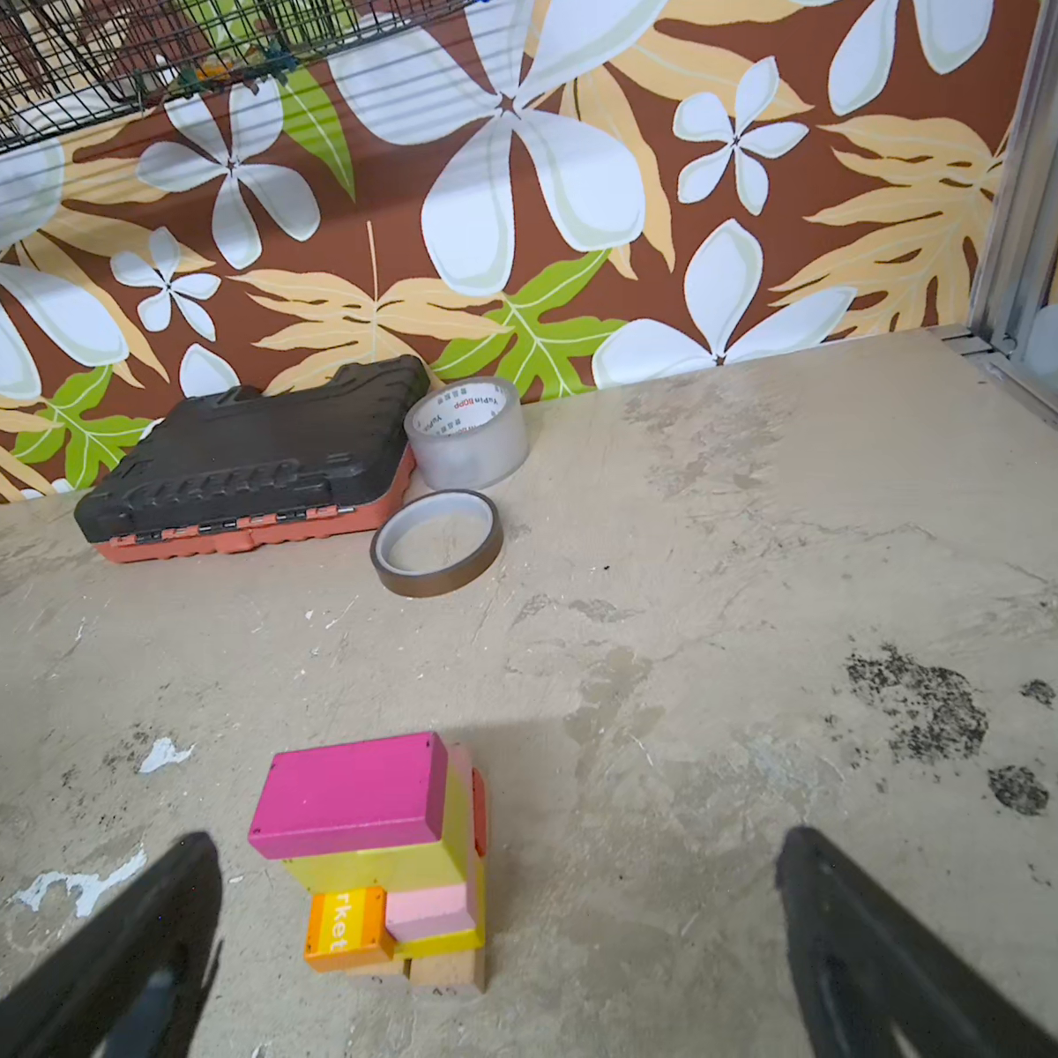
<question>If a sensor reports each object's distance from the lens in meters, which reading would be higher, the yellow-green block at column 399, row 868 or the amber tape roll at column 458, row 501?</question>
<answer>The amber tape roll.</answer>
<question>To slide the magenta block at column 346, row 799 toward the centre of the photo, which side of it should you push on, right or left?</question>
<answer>Left.</answer>
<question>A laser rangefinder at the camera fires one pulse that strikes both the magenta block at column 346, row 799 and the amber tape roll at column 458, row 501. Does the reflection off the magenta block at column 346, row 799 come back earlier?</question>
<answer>Yes.</answer>
